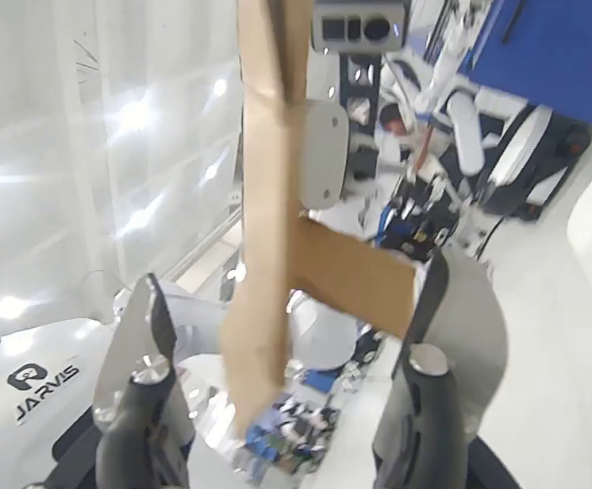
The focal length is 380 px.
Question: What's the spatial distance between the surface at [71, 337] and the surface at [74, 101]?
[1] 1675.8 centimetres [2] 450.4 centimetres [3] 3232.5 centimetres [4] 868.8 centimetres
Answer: [2] 450.4 centimetres

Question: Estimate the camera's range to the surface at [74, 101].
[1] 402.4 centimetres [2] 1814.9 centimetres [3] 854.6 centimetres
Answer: [1] 402.4 centimetres

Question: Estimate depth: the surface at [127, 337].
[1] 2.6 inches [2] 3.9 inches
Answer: [2] 3.9 inches

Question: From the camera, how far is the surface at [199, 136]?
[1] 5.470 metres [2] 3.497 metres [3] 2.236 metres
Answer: [1] 5.470 metres

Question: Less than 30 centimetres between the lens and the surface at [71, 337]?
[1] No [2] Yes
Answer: [1] No

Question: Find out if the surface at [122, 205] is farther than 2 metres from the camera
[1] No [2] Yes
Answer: [2] Yes

